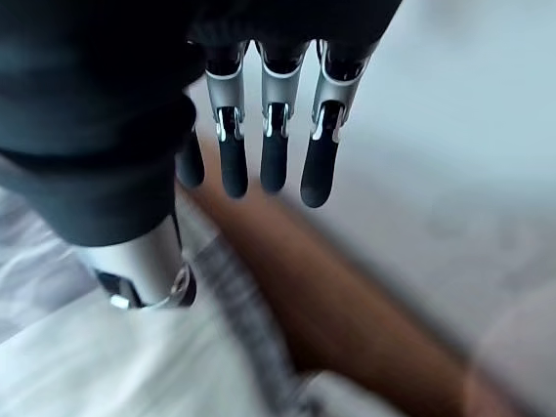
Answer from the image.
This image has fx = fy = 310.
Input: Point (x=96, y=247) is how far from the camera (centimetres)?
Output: 11
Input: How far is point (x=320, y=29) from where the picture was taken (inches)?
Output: 3
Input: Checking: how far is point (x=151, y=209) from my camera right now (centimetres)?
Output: 10
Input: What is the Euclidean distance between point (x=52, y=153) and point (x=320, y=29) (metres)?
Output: 0.07
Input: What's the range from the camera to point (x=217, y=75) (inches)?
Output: 5
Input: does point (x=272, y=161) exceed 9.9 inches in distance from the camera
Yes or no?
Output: no
